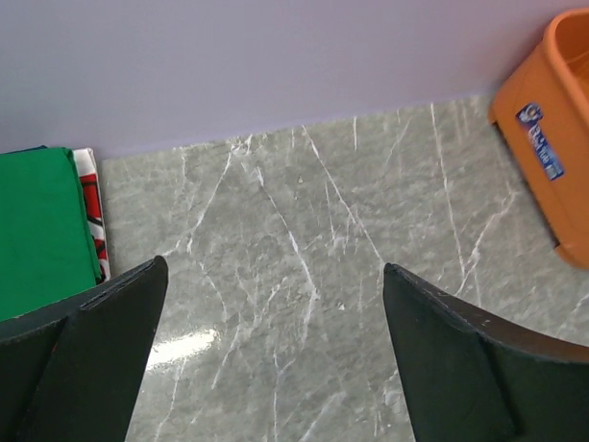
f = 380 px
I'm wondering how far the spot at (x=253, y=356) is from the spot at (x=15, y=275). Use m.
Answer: Around 0.281 m.
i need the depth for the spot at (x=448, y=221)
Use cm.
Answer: Roughly 59.2 cm.
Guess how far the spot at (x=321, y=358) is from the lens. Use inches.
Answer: Roughly 19.3 in from the viewpoint.
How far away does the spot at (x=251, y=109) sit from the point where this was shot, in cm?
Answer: It's roughly 53.9 cm from the lens.
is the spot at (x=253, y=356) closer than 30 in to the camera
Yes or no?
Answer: yes
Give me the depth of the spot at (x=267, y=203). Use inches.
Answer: 21.7 in or so.
